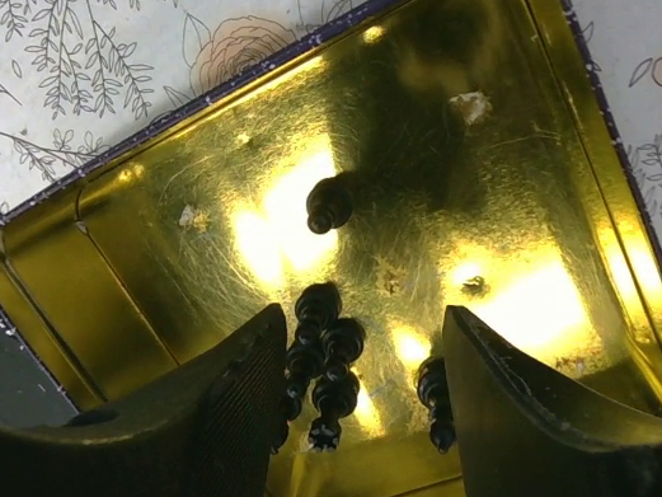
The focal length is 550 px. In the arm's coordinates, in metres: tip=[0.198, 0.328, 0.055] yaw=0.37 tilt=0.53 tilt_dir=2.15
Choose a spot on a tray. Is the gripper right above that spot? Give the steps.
Tray: pixel (432, 99)
Spot straight below the gripper: (383, 254)
Error right in the picture ≈ 0.016 m
Error up in the picture ≈ 0.052 m
Picture right, in the arm's axes = (cos(yaw), sin(yaw)) = (cos(0.37), sin(0.37)) = (0.932, 0.362)
Picture up, in the arm's axes = (-sin(yaw), cos(yaw)) = (-0.362, 0.932)
Move = error right * picture right + error up * picture up = 0.016 * (0.932, 0.362) + 0.052 * (-0.362, 0.932) = (-0.004, 0.054) m
Goal = tip + move = (0.198, 0.328) + (-0.004, 0.054) = (0.194, 0.382) m
Distance to move = sqrt((-0.004)^2 + 0.054^2) = 0.054 m
Lined up (within 0.02 m)? 0.054 >= 0.02, so no
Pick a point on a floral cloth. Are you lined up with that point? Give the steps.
Floral cloth: pixel (43, 37)
Spot straight below the gripper: (383, 254)
Error right in the picture ≈ -0.114 m
Error up in the picture ≈ 0.072 m
Picture right, in the arm's axes = (cos(yaw), sin(yaw)) = (cos(0.37), sin(0.37)) = (0.932, 0.362)
Picture up, in the arm's axes = (-sin(yaw), cos(yaw)) = (-0.362, 0.932)
Move = error right * picture right + error up * picture up = -0.114 * (0.932, 0.362) + 0.072 * (-0.362, 0.932) = (-0.132, 0.026) m
Goal = tip + move = (0.198, 0.328) + (-0.132, 0.026) = (0.066, 0.354) m
Distance to move = sqrt((-0.132)^2 + 0.026^2) = 0.135 m
Lined up (within 0.02 m)? 0.135 >= 0.02, so no
